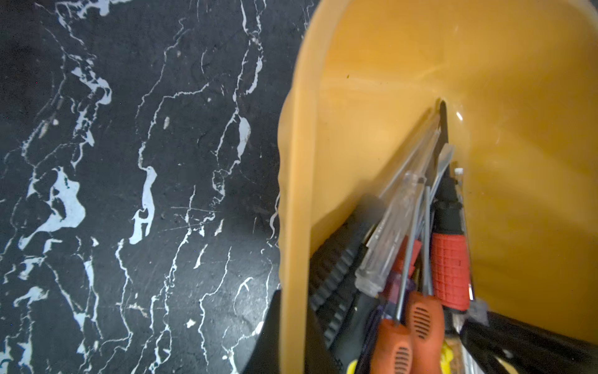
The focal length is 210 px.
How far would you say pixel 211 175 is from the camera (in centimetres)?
14.9

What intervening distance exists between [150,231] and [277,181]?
0.312ft

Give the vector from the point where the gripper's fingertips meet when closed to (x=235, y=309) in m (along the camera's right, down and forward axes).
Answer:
(-0.042, 0.036, 0.056)

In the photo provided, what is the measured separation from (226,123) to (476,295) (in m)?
0.204

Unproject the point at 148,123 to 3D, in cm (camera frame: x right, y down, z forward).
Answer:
(-10.2, -3.9, 14.6)

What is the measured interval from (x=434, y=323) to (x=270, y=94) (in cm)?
16.9

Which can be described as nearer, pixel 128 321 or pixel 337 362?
pixel 337 362

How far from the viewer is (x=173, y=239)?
0.486 ft

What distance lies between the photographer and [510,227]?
0.138m

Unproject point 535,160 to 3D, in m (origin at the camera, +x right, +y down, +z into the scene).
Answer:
(0.150, -0.013, 0.129)

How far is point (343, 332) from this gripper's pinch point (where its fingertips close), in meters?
0.035

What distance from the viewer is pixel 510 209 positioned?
13.8 centimetres

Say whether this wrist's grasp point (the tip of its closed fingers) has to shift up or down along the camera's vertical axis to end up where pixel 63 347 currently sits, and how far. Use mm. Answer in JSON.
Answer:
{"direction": "down", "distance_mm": 57}

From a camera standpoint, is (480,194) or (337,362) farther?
(480,194)

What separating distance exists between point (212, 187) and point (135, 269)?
0.076 meters

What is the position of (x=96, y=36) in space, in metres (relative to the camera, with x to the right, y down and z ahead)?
(-0.136, -0.095, 0.144)

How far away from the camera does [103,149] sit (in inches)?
5.70

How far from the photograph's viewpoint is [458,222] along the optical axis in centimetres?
13.1

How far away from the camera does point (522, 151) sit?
0.133 m

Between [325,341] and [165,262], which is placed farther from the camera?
[165,262]

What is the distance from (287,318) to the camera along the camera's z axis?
6.1 centimetres

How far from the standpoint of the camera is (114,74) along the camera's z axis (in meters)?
0.145

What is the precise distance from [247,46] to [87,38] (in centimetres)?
11.0

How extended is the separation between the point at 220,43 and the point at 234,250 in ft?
0.453

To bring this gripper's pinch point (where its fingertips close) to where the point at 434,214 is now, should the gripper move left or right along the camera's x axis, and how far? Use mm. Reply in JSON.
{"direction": "right", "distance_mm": 89}
